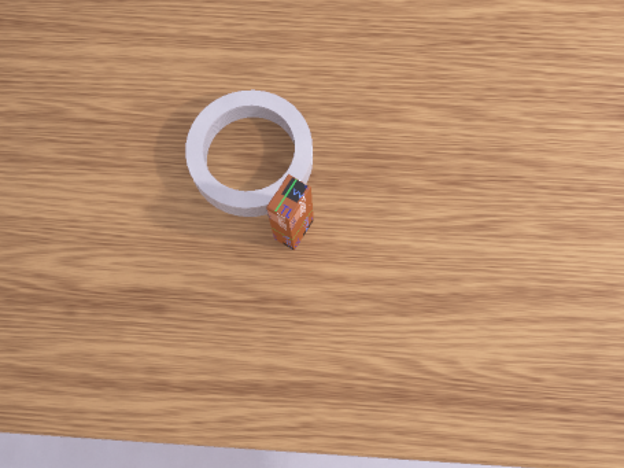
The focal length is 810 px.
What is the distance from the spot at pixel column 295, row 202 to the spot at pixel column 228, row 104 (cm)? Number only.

13.6

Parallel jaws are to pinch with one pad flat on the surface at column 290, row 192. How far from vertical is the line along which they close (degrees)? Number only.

0

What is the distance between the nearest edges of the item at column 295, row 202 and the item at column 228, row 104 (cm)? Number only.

0.6

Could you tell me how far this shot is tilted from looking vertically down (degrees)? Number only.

16

